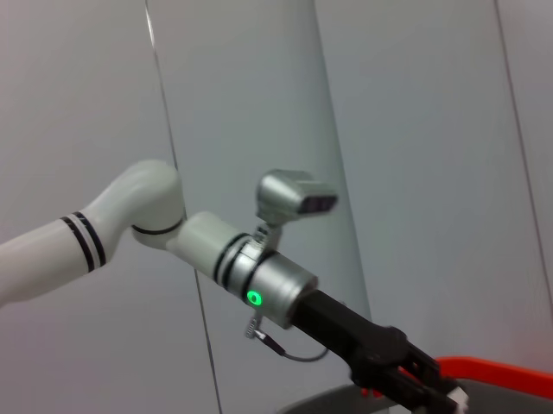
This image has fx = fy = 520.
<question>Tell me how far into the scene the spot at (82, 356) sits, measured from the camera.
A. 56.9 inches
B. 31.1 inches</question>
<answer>B.</answer>
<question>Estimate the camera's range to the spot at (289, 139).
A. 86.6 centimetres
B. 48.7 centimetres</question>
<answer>A.</answer>
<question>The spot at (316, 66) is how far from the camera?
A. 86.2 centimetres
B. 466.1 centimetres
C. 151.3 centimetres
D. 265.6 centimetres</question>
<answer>A.</answer>
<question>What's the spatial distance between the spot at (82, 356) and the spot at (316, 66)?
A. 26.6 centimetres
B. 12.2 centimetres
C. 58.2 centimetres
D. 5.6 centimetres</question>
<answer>C.</answer>
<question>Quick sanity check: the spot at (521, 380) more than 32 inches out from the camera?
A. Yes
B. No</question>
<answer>B.</answer>
